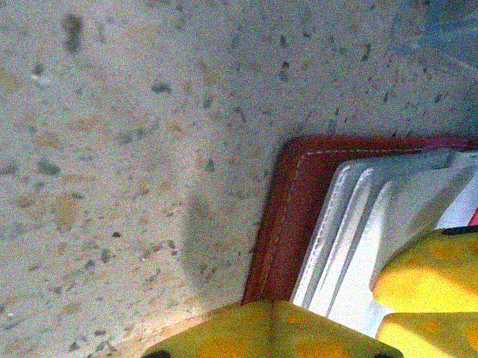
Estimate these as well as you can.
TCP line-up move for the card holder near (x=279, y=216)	0.2 cm right / 3.4 cm up
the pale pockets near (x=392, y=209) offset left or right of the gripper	3.9 cm right
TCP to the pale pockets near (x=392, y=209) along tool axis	2.5 cm
